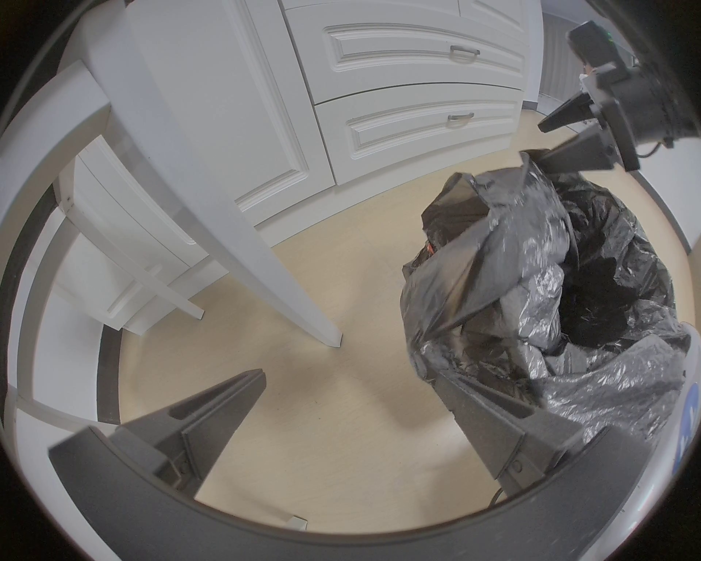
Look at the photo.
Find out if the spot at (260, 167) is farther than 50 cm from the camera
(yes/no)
no
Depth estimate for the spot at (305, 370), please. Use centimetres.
29.9 cm
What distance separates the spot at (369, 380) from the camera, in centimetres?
27.3 cm
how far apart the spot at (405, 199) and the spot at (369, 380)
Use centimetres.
43.3 cm
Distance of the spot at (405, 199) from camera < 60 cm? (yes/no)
yes
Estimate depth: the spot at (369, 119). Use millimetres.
316 mm
